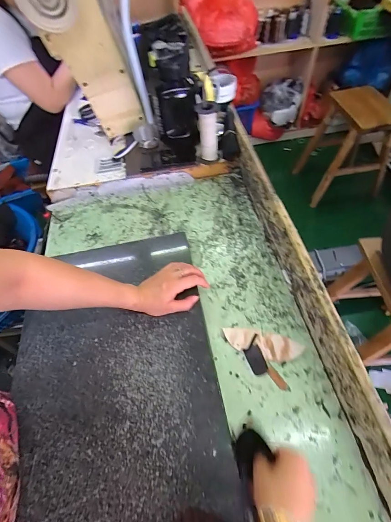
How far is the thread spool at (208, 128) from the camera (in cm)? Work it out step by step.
Edges: (206, 101), (208, 162)
Real span ≈ 15.7 cm
Apparent span = √((208 − 206)² + (162 − 101)²) = 61 px
Focal length ≈ 270 px
Depth = focal length × real span ÷ apparent span = 270 × 15.7 ÷ 61 = 69.5 cm
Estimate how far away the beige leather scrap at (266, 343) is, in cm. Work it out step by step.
Edges: (222, 331), (304, 349)
Real span ≈ 14.7 cm
Apparent span = √((304 − 222)² + (349 − 331)²) = 84 px
Depth = focal length × real span ÷ apparent span = 270 × 14.7 ÷ 84 = 47.2 cm
